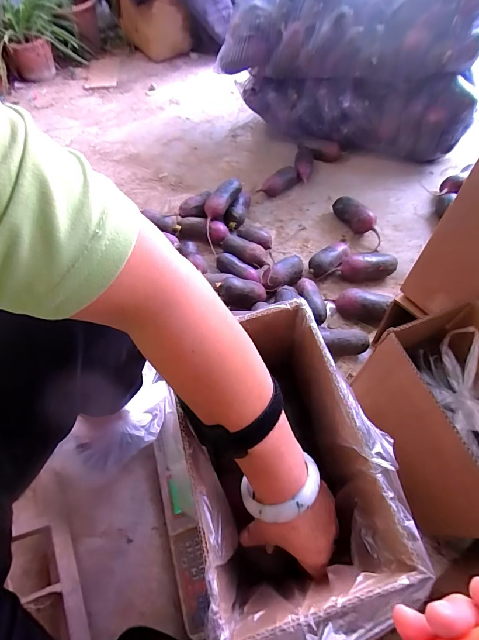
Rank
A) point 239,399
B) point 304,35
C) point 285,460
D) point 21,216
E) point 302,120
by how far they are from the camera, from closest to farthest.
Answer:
point 21,216, point 239,399, point 285,460, point 304,35, point 302,120

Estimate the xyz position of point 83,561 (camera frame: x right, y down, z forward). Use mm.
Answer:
(-247, 382, 530)

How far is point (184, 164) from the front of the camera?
110.4cm

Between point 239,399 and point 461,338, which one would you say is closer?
point 239,399

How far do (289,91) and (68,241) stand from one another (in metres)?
1.128

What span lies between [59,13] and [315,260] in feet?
5.708

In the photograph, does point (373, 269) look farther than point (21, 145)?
Yes

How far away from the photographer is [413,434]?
1.454 ft

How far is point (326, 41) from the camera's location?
0.874 meters

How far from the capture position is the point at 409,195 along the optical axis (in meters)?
0.957

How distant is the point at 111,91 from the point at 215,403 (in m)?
1.753

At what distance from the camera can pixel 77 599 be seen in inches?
19.47

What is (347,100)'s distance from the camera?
38.67 inches

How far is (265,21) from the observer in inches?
38.00

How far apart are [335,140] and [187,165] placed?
48.1 centimetres

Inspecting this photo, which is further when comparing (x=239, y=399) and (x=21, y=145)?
(x=239, y=399)

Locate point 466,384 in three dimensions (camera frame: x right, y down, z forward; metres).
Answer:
(0.313, 0.089, 0.461)

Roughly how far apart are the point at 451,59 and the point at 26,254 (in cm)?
111.2

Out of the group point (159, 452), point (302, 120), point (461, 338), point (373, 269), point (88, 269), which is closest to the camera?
point (88, 269)

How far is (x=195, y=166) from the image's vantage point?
1102 mm

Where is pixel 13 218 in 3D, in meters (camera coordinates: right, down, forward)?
(-0.088, -0.039, 0.130)

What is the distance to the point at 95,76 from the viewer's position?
1.487 metres

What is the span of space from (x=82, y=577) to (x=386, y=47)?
1.282 metres
